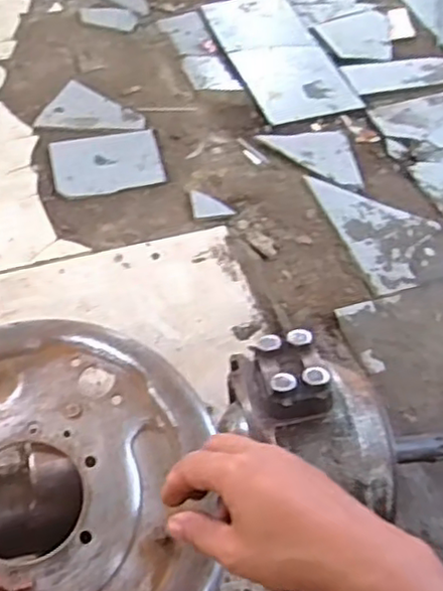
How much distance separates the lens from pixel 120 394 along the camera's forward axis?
533 millimetres

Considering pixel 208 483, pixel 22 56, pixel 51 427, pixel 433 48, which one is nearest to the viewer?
pixel 208 483

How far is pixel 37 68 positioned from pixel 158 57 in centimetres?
24.2

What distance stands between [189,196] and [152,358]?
65.7 centimetres

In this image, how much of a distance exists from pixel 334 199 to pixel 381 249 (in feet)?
0.390

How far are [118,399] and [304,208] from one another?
69.6cm

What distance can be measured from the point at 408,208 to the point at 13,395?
82.7 cm

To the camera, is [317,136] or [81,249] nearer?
[81,249]

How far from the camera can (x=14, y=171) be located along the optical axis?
113.5 centimetres

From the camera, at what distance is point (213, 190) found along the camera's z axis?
117.3cm

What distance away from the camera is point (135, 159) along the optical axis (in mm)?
1167

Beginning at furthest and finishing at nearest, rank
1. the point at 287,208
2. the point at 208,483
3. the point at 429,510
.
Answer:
1. the point at 287,208
2. the point at 429,510
3. the point at 208,483

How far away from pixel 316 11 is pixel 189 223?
24.70 inches

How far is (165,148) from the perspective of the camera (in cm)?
121.9

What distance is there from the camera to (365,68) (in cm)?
136.6

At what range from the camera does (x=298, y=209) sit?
1.154 meters

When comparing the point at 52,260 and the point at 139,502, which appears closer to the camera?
the point at 139,502

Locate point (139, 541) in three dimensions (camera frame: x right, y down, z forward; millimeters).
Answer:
(-59, 178, 471)

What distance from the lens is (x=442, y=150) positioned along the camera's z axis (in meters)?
1.247

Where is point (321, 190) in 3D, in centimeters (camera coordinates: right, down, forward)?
(16.5, -17.5, 117.9)

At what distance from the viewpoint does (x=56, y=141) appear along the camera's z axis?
3.873ft

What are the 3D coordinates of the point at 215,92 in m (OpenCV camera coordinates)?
(-0.015, -0.383, 1.298)

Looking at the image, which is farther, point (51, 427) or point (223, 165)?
point (223, 165)
